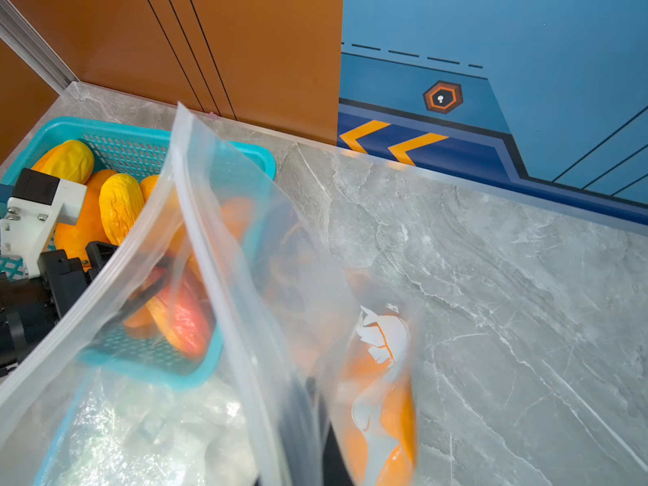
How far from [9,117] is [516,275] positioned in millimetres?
929

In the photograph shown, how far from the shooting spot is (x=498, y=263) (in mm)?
392

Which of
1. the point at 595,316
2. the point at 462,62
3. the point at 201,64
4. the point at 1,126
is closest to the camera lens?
the point at 462,62

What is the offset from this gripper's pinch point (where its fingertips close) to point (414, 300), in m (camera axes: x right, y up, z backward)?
(0.125, -0.022, -0.279)

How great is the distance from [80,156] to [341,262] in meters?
0.392

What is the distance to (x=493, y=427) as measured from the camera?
1.069 ft

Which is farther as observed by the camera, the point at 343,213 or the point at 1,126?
the point at 1,126

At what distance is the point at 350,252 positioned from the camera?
15.69 inches

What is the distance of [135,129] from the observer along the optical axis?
0.347 m

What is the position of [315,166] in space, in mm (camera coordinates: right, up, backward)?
(-16, 119, -450)

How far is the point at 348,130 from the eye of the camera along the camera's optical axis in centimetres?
45.1

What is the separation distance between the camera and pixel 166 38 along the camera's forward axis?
15.57 inches

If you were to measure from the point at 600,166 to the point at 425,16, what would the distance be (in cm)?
29.5

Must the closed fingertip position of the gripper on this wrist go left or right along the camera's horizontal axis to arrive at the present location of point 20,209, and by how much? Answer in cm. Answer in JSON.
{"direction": "left", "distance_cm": 24.0}

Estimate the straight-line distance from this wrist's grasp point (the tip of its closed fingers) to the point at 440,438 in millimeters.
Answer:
306

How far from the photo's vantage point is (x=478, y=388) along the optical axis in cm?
33.9

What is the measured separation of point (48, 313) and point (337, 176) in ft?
1.218

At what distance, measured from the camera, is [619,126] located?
0.325 metres

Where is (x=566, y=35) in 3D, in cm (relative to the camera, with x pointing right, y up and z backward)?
(22.4, 18.0, -26.7)

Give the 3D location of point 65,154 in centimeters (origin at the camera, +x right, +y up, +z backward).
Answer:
(-34.9, 11.2, -33.9)

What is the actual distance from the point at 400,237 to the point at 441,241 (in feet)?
0.189

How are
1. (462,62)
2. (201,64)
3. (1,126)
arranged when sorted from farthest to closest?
(1,126) → (201,64) → (462,62)

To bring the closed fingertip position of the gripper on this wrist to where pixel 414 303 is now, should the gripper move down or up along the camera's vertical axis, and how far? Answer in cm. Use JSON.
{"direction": "down", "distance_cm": 2.6}

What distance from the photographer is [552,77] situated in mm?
301

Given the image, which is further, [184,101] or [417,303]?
[184,101]

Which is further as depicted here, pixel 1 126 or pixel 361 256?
pixel 1 126

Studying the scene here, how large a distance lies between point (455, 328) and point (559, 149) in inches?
9.92
